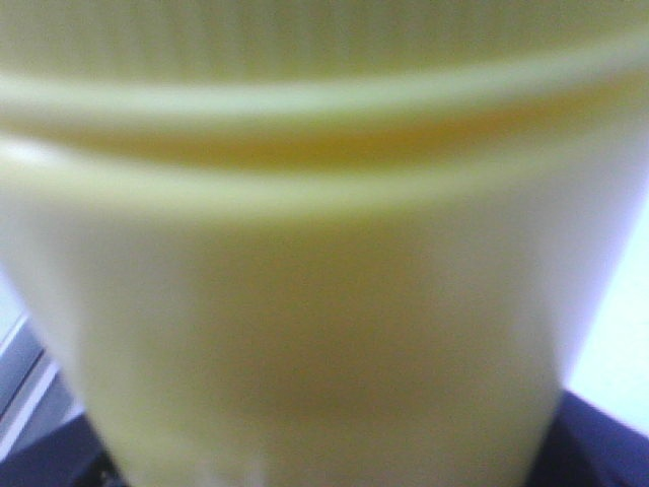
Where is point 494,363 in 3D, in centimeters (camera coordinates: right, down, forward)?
(6.6, 5.0, 19.3)

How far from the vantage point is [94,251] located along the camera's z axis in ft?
0.723

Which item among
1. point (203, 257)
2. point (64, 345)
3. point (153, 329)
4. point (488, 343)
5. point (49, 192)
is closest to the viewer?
point (203, 257)

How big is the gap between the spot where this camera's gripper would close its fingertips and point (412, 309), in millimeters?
27

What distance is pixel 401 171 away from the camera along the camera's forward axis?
0.237m

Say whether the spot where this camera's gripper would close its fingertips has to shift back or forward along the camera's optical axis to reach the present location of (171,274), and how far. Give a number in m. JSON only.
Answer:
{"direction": "forward", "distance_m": 0.018}

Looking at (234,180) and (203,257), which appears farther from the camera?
(234,180)

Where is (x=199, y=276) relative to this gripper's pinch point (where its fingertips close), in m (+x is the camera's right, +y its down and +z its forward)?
(-0.035, -0.020, 0.016)

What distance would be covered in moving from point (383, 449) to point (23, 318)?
146 mm

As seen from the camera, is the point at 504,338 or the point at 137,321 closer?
the point at 137,321

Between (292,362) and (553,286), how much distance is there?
0.208 m

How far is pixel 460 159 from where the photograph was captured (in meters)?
0.277

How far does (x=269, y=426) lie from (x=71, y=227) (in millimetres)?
191

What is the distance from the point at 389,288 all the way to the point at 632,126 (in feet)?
0.861

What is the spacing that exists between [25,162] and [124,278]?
0.402ft

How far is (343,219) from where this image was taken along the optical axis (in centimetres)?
22.3

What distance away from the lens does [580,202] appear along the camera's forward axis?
11.34 inches

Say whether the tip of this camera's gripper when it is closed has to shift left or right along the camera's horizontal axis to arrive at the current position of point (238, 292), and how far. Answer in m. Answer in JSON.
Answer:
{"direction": "left", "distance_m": 0.023}

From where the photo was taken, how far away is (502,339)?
21.5 cm

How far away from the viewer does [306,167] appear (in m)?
0.255

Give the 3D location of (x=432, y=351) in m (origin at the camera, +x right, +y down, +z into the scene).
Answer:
(0.025, 0.027, 0.112)

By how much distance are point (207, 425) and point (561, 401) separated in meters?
0.069

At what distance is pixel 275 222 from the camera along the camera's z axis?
0.472ft

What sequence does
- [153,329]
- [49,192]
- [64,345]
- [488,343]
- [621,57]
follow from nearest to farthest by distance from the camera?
[153,329]
[488,343]
[64,345]
[49,192]
[621,57]

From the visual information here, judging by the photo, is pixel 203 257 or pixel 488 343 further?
pixel 488 343

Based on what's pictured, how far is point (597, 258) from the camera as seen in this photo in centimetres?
28.2

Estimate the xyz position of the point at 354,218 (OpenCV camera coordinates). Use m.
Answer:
(0.015, -0.006, 0.229)
